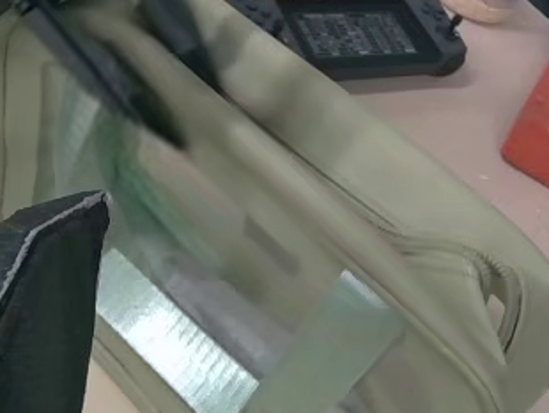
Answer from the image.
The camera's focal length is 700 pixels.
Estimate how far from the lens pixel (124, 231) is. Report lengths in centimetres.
Depth: 29.0cm.

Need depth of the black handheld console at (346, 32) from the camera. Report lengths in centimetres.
It's 54.0cm away.

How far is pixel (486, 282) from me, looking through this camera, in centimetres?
It's 21.1cm away.

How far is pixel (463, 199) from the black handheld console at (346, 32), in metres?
Roughly 0.337m in a straight line.

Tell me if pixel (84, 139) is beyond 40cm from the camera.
no

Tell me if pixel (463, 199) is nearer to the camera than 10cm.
no

